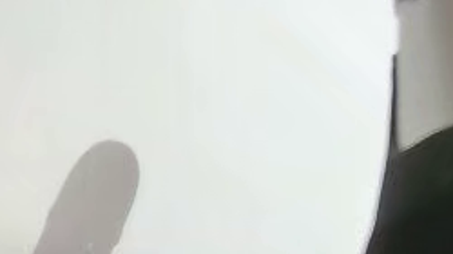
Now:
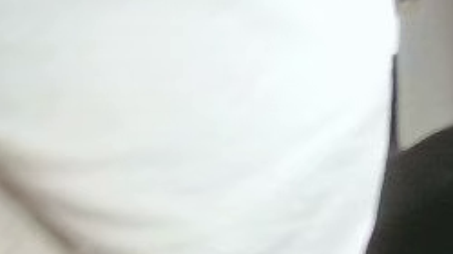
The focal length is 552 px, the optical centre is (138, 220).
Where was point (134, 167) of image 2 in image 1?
out of view
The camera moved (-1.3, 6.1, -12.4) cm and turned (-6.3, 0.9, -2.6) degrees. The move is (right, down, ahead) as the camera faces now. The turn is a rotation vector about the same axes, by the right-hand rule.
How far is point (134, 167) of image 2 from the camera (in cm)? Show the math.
Match in image 1: out of view, so can't triangulate
Depth: about 30.6 cm
